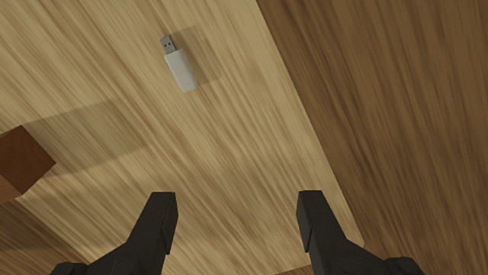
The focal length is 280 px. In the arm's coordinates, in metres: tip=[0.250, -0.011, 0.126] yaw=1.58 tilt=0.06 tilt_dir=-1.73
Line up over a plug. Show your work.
Plug: at (178, 65)
Spot straight below the gripper: (246, 74)
Gap right in the picture ≈ -0.053 m
Gap up in the picture ≈ 0.010 m
Picture right, in the arm's axes = (cos(yaw), sin(yaw)) = (cos(1.58), sin(1.58)) = (-0.009, 1.000)
Picture up, in the arm's axes = (-sin(yaw), cos(yaw)) = (-1.000, -0.009)
Move = gap right × picture right + gap up × picture up = -0.053 × (-0.009, 1.000) + 0.010 × (-1.000, -0.009) = (-0.010, -0.053) m
Target = tip + move = (0.250, -0.011) + (-0.010, -0.053) = (0.240, -0.064) m
Length of the move = √((-0.010)² + (-0.053)²) = 0.054 m
Lined up already (within 0.02 m)? 0.054 ≥ 0.02, so no
